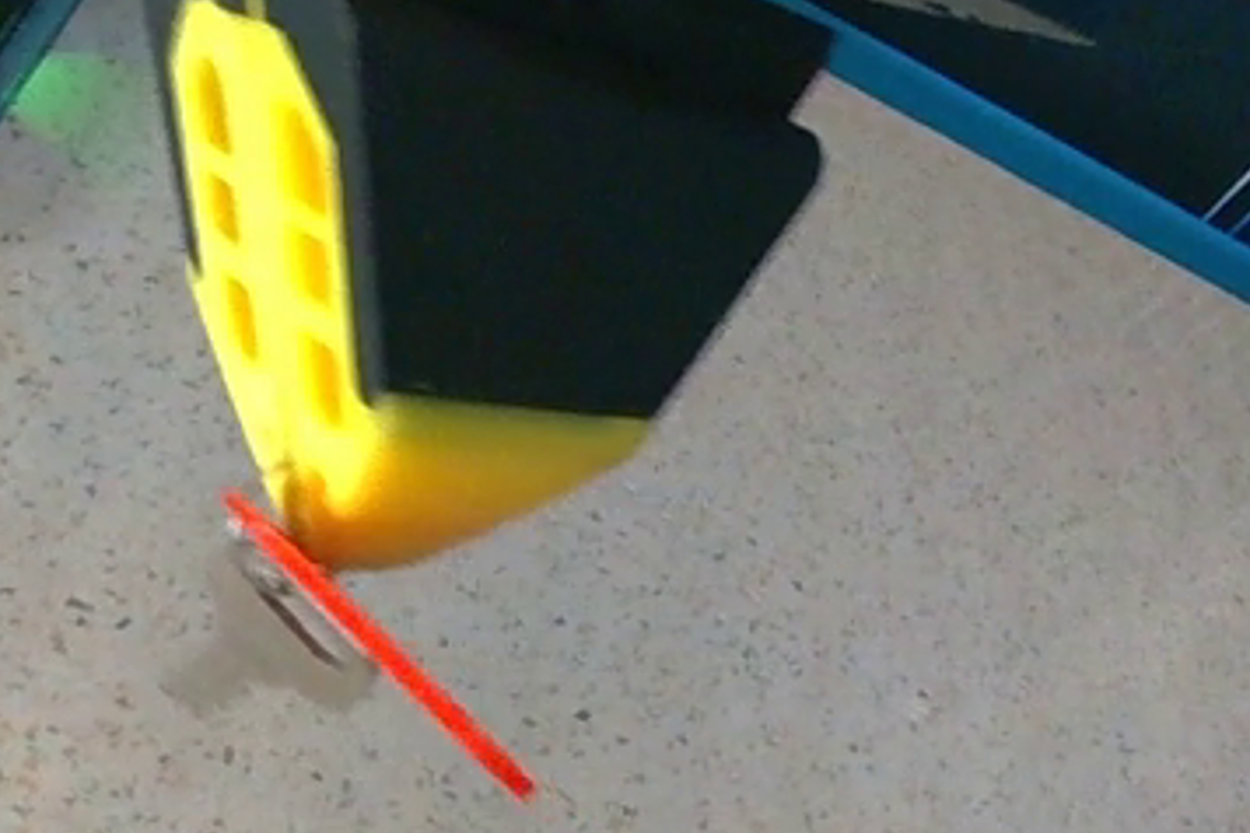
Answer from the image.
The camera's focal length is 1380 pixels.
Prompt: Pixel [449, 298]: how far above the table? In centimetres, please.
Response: 18.3

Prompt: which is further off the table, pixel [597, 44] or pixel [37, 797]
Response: pixel [597, 44]

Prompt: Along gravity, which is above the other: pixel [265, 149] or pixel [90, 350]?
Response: pixel [265, 149]

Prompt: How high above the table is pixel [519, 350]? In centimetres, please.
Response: 17.8

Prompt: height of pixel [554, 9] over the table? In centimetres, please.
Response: 20.3

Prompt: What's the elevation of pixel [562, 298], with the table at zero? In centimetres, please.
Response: 18.3

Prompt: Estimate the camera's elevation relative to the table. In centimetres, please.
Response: 26.5

